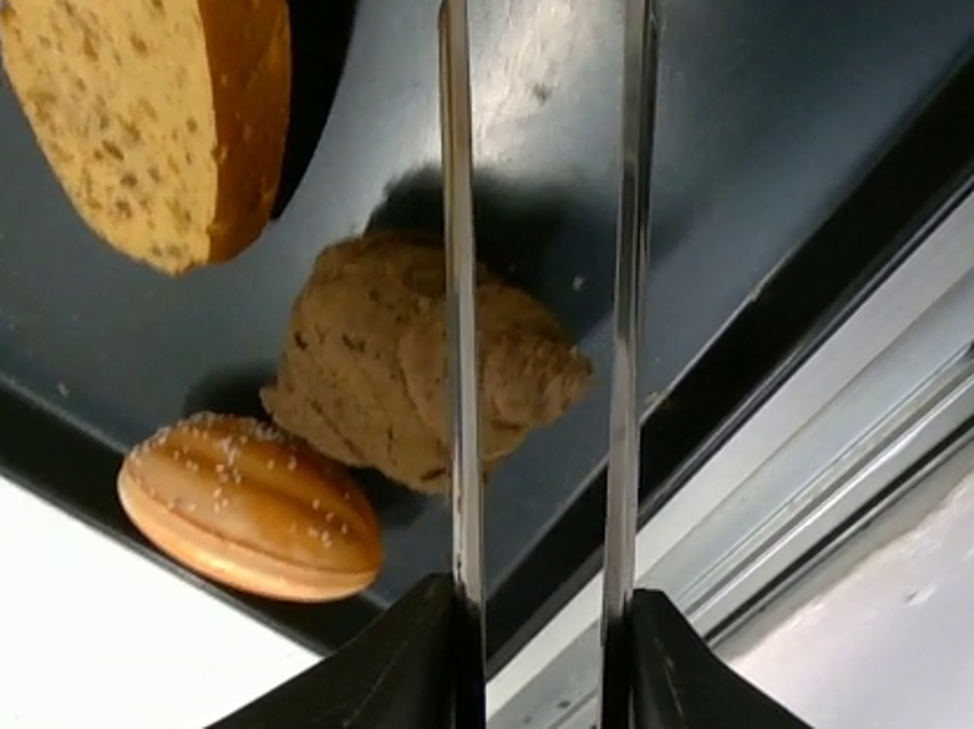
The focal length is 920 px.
If you ran np.fliplr on the photo, which side would the dark tray seen at x=851, y=68 appear on, left or right? left
Starting from the middle of the photo, should the arm slide left or right to avoid the dark tray seen at x=851, y=68? left
